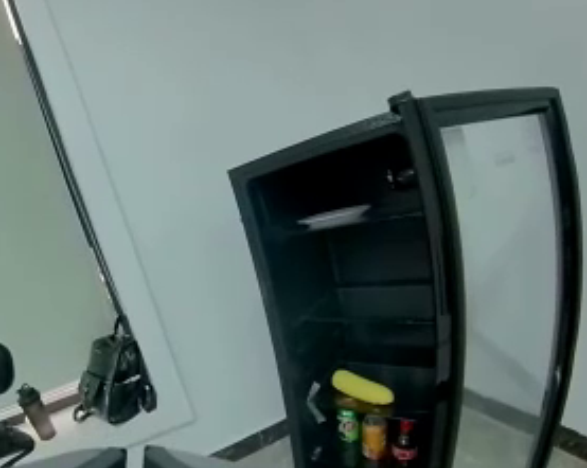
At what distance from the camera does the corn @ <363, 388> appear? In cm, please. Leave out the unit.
77.6
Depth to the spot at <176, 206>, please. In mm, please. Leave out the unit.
1010
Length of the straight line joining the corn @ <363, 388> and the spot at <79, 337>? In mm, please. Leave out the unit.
1022
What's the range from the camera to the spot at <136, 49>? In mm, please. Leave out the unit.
964
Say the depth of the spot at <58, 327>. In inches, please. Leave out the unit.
37.6
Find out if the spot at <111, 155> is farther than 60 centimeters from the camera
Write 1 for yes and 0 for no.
1
